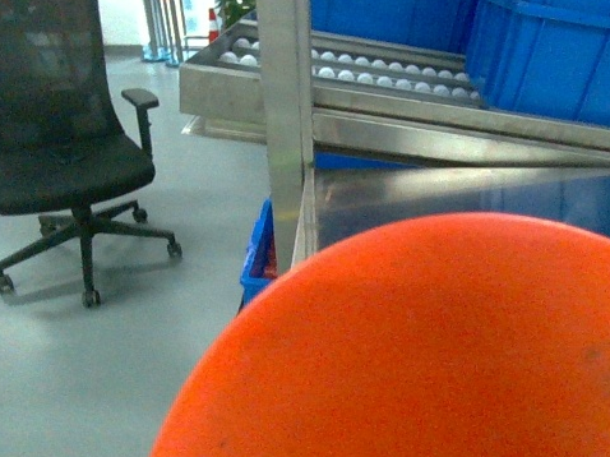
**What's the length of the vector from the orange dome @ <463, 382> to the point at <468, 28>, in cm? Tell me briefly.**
About 126.0 cm apart.

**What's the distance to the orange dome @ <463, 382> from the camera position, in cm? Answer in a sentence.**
It's about 7.2 cm away.

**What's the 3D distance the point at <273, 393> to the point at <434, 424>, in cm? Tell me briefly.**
Straight line: 2.3 cm.

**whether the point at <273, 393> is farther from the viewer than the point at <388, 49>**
no

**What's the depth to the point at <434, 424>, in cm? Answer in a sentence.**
The camera is 6.9 cm from the point at <434, 424>.

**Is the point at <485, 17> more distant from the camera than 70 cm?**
yes

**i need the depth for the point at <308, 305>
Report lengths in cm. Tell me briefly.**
About 7.9 cm from the camera.

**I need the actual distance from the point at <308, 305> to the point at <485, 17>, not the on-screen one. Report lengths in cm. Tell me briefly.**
About 99.1 cm apart.

